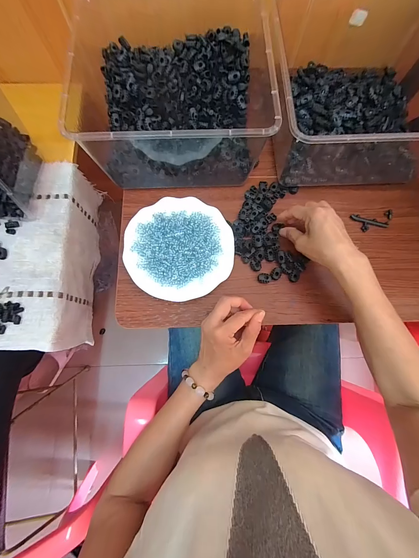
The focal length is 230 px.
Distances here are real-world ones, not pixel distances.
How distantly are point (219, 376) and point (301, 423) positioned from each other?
18.2 centimetres

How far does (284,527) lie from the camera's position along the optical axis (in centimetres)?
18.9

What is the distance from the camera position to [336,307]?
40.5 cm

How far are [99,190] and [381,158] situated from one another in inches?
24.02

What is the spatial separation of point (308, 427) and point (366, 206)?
416 mm

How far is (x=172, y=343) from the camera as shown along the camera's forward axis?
501 mm

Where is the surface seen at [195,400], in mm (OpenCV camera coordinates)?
(-21, 175, 335)

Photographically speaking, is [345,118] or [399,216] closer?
[345,118]

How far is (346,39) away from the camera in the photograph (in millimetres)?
459

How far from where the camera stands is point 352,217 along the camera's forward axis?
0.436 metres

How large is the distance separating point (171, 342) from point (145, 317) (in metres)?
0.128

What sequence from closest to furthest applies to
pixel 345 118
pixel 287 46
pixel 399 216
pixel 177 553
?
1. pixel 177 553
2. pixel 345 118
3. pixel 399 216
4. pixel 287 46

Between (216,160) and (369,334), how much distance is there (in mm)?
356

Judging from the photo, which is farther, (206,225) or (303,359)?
(303,359)

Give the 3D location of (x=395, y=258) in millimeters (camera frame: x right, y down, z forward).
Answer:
(338, -38, 424)

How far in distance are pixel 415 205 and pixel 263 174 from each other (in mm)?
290

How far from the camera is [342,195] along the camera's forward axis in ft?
1.514

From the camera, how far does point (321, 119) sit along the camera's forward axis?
0.400 meters

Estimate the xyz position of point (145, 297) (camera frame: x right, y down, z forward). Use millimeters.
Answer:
(-112, 32, 405)

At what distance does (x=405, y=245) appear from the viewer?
0.427 meters

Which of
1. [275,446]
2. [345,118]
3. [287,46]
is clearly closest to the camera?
[275,446]

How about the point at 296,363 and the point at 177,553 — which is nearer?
the point at 177,553

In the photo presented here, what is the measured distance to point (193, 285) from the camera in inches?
15.35
